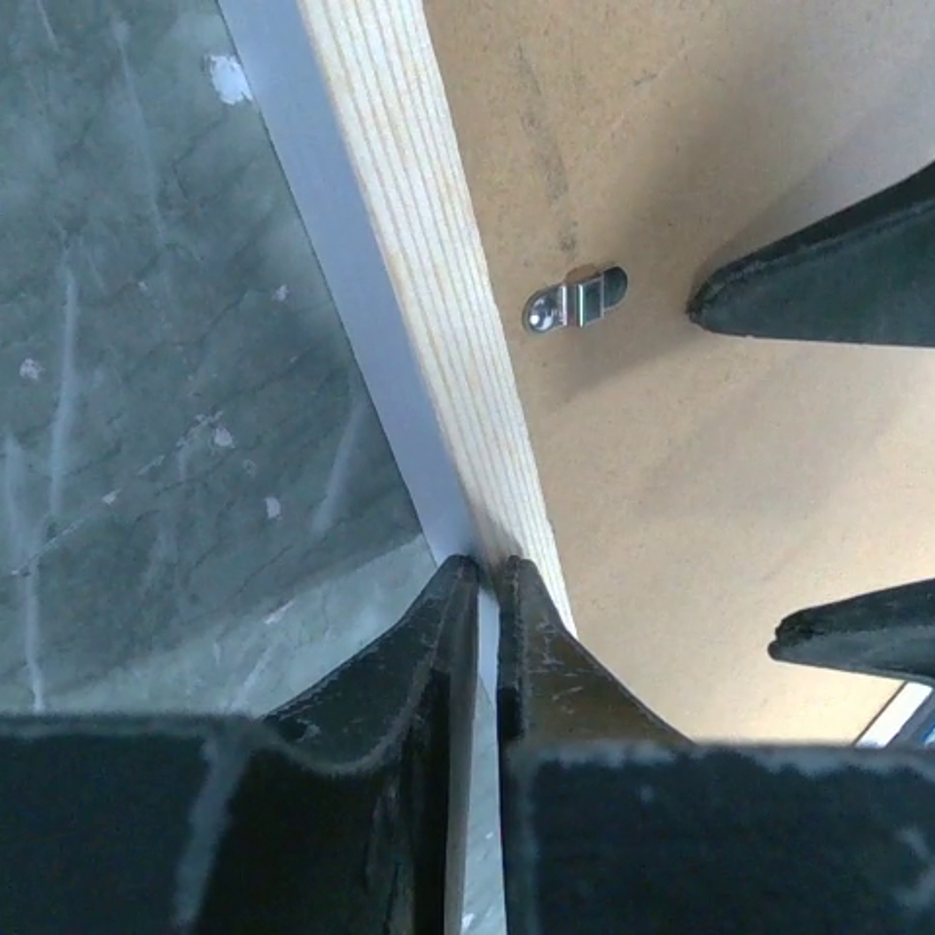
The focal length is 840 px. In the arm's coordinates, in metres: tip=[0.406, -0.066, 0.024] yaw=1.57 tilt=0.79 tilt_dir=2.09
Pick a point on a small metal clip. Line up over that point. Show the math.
Small metal clip: at (571, 302)
Going straight down, the gripper lands at: (435, 530)
Gap right in the image ≈ 0.023 m
Gap up in the image ≈ 0.043 m
Image right, in the arm's axes = (cos(yaw), sin(yaw)) = (cos(1.57), sin(1.57)) = (0.001, 1.000)
Image up, in the arm's axes = (-sin(yaw), cos(yaw)) = (-1.000, 0.001)
Move = gap right × image right + gap up × image up = 0.023 × (0.001, 1.000) + 0.043 × (-1.000, 0.001) = (-0.043, 0.023) m
New position = tip + move = (0.406, -0.066) + (-0.043, 0.023) = (0.363, -0.043) m
Distance to move = √((-0.043)² + 0.023²) = 0.049 m
Lined up before the move (within 0.02 m)? 0.049 ≥ 0.02, so no
